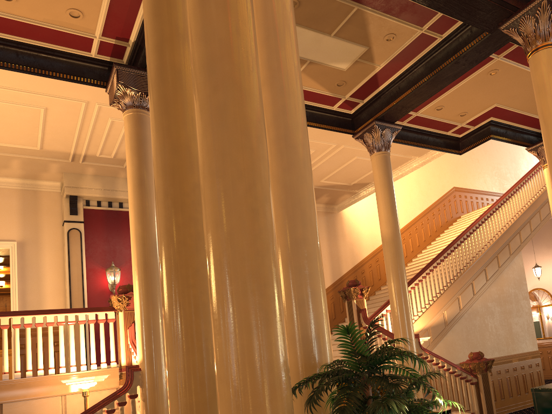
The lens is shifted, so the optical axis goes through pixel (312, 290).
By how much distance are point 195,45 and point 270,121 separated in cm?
117

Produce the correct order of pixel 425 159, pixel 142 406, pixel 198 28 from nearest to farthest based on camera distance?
pixel 198 28 < pixel 142 406 < pixel 425 159

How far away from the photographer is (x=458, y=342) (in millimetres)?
10664

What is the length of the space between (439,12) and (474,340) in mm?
7319

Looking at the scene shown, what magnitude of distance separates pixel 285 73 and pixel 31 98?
5.66 m

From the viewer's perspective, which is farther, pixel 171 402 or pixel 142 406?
pixel 142 406

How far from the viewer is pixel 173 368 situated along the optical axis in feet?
9.14

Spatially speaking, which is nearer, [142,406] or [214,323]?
[214,323]

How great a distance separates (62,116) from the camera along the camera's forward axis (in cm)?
775

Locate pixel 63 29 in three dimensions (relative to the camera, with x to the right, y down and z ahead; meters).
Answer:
(-3.06, -3.16, 5.67)

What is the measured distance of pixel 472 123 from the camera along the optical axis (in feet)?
31.4

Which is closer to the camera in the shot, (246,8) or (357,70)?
(246,8)

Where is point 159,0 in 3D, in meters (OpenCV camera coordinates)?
(-1.04, -1.91, 3.08)

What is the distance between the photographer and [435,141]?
32.5 feet

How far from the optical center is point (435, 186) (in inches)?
666

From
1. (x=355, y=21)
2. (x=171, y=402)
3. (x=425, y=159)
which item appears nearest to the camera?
(x=171, y=402)

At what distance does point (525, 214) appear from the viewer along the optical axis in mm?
12852

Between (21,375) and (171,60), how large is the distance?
8.51 m

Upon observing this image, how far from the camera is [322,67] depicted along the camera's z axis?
709cm

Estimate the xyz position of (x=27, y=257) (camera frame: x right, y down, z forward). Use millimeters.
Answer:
(-5925, -687, 9722)

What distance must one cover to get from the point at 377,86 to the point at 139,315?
17.3ft

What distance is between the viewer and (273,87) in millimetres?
3476

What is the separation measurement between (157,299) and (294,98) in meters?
3.36
